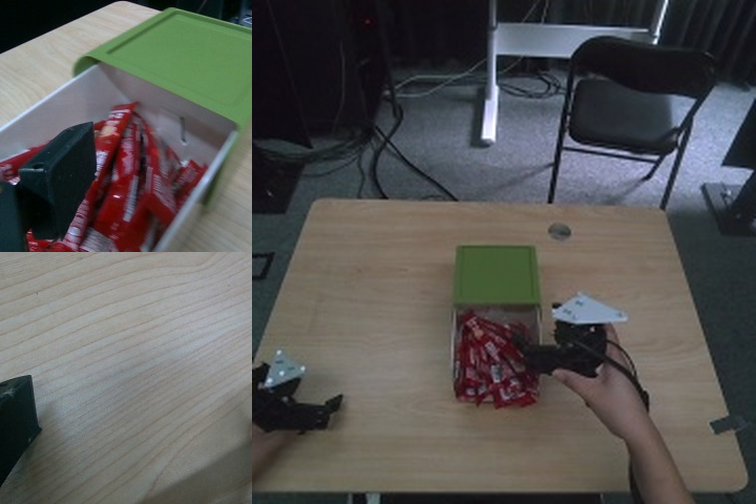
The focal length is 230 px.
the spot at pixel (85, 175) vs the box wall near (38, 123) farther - The box wall near (38, 123)
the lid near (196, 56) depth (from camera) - 18.3 centimetres
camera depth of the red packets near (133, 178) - 15.8 centimetres
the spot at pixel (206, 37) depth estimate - 20.4 centimetres
